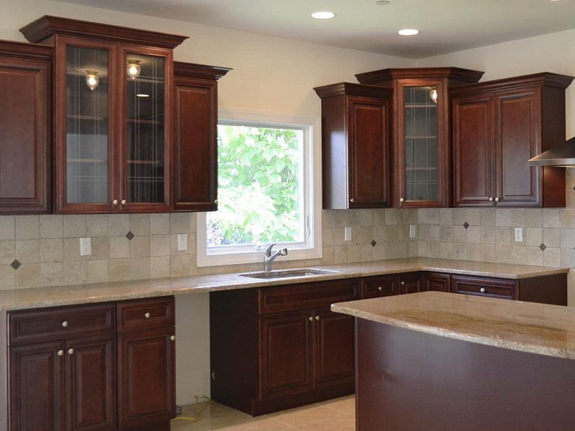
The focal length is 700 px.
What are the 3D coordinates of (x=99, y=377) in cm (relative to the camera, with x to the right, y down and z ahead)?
(-108, 93, 410)

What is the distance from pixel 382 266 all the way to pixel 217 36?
2.19 m

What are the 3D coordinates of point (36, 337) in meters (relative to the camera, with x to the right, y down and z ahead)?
(-1.36, 0.66, 3.89)

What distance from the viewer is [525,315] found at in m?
3.18

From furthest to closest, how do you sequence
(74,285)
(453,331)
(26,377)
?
(74,285) → (26,377) → (453,331)

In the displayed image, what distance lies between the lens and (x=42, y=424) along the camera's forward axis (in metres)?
3.92

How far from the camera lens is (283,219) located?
5695 mm

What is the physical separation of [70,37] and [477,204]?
3.30 m

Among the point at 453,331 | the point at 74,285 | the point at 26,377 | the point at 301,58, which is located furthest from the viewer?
the point at 301,58

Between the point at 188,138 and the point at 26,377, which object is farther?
the point at 188,138

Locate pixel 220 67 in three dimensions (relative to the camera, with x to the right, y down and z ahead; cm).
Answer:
(-46, -103, 487)

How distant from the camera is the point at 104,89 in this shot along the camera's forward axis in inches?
169

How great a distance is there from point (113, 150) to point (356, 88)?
2.15 metres

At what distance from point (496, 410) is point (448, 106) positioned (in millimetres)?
3321

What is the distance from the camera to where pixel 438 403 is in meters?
3.19

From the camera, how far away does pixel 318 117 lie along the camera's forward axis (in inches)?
229

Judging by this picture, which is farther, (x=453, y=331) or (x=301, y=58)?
(x=301, y=58)

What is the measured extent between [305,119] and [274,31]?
77cm

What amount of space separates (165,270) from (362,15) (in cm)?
228

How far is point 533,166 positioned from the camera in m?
5.19

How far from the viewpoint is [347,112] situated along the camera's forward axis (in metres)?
5.59

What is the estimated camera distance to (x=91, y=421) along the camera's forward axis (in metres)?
4.07

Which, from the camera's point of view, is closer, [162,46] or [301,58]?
[162,46]
